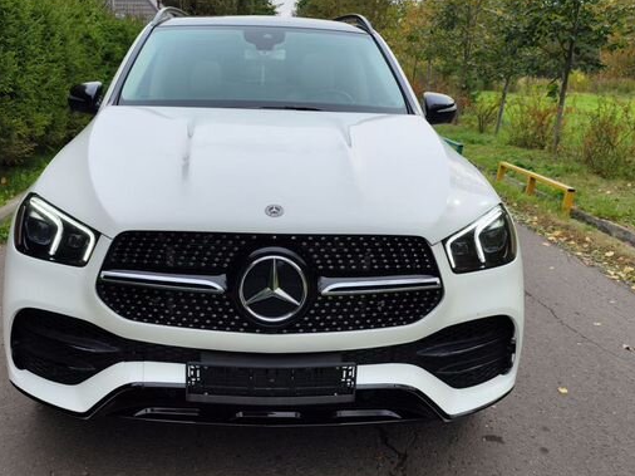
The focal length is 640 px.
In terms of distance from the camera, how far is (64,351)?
6.94 feet

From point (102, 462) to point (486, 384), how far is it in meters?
1.49

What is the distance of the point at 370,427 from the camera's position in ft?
9.24

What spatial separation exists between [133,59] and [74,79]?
6396 millimetres

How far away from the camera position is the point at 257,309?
2038 millimetres

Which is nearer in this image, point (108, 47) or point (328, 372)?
point (328, 372)

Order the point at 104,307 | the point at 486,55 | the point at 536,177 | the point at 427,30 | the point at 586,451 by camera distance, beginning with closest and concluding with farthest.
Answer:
1. the point at 104,307
2. the point at 586,451
3. the point at 536,177
4. the point at 486,55
5. the point at 427,30

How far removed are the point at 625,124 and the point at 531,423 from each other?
8.39m

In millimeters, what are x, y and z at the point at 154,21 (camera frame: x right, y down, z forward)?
(-1043, -1384, 4027)

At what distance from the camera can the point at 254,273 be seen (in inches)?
79.9

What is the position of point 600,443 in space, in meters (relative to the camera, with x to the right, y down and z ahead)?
(1.22, 0.89, 2.86)

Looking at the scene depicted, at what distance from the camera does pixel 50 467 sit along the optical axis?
2.38 m

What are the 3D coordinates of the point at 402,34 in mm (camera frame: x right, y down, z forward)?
(2817, -6842, 21817)

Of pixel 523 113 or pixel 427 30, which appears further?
pixel 427 30

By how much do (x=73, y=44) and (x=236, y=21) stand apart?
607 centimetres

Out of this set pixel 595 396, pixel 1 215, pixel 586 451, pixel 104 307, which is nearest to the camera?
pixel 104 307

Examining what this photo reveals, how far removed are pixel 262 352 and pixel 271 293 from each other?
0.20 metres

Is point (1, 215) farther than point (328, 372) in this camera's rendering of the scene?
Yes

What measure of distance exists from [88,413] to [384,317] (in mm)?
1052

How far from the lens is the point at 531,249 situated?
20.3ft

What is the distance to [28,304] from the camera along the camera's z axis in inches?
82.9

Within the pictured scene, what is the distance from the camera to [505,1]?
14501 millimetres

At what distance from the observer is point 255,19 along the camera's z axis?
4.06 m
